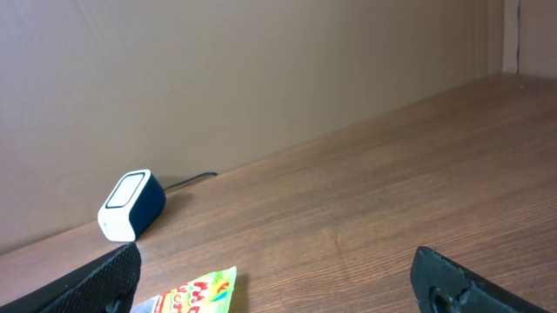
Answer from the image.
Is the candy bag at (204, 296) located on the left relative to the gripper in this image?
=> Yep
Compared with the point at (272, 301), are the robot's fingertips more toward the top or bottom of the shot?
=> Top
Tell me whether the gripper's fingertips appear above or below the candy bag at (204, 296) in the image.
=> Above
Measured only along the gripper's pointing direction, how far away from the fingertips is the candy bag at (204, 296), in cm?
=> 14.1
